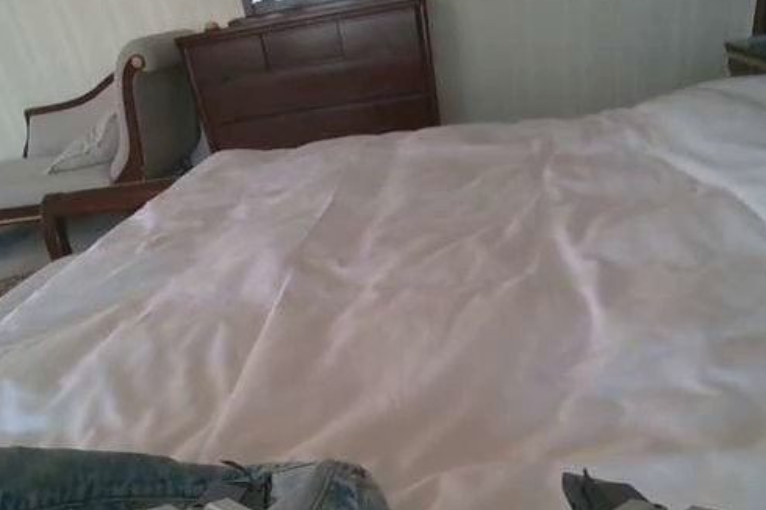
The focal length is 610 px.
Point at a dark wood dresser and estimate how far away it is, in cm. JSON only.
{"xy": [340, 69], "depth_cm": 279.8}
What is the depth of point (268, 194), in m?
1.21
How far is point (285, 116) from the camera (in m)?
2.92
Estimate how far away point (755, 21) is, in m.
2.94
